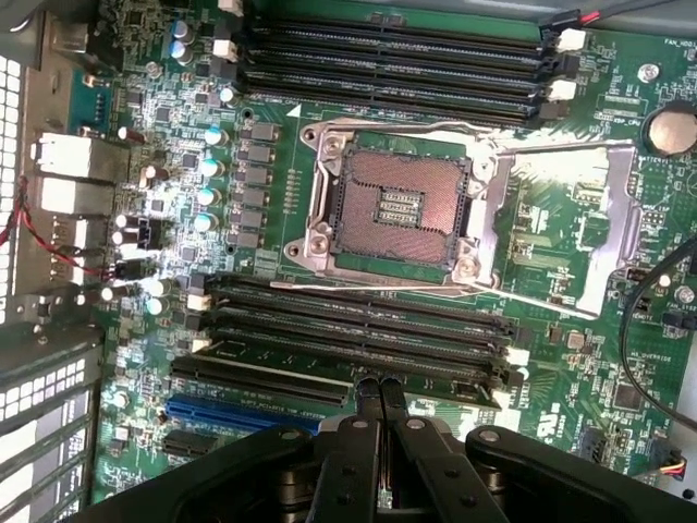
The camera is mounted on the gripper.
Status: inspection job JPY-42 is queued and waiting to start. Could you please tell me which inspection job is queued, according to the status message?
The queued inspection job is JPY-42.
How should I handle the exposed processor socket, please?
Please avoid touching its contacts, as they are delicate and easily damaged.
I'd like the distance from the camera to point (497, 144). Tell me briefly.
Estimated at 0.195 m.
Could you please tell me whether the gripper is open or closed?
It is closed.
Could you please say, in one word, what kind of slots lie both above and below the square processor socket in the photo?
Memory
What's the distance from my viewpoint to the empty square processor socket at (396, 207)? Use a full sentence.
The camera is 0.203 m from the empty square processor socket at (396, 207).
